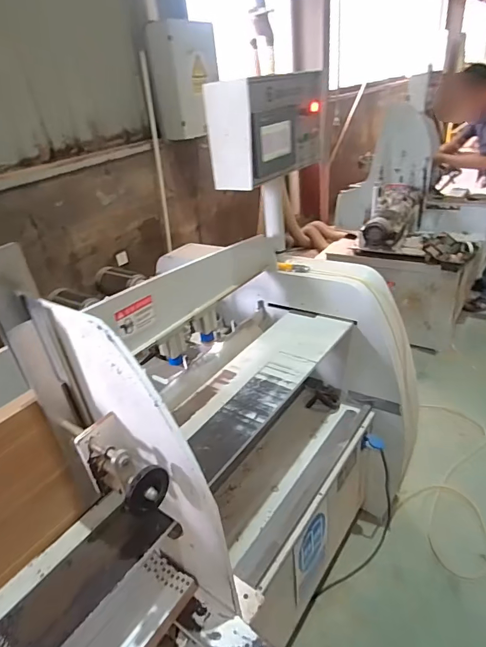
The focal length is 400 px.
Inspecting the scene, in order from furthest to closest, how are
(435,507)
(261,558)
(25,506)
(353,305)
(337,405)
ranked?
(435,507), (337,405), (353,305), (261,558), (25,506)

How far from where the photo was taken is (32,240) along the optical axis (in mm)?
2155

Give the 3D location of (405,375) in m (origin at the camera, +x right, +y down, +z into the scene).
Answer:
(0.510, 0.166, 1.295)

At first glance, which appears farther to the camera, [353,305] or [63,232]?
[63,232]

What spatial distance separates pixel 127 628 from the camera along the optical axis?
2.385 feet

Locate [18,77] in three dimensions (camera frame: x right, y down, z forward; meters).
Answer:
(-1.239, -1.355, 2.218)

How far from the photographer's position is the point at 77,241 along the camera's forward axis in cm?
240.4

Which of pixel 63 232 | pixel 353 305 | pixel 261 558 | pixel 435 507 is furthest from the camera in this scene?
pixel 63 232

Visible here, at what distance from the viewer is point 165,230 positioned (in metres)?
2.788

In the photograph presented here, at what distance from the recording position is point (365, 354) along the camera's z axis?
126.8cm

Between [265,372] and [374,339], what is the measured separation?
385 mm

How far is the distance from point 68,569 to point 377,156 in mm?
2567

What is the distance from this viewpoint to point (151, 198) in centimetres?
269.6

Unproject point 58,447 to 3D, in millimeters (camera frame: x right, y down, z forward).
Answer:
(-321, 216, 686)

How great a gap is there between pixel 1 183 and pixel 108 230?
24.93 inches

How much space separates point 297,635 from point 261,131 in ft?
4.711

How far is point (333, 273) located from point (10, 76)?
213.1 cm

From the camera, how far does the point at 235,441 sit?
869 millimetres

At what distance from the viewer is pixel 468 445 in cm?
180.7

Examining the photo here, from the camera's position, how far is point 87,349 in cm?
60.0

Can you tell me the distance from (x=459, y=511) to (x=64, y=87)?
9.682 ft

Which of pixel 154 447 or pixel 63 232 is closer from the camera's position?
pixel 154 447

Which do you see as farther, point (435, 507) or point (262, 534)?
point (435, 507)
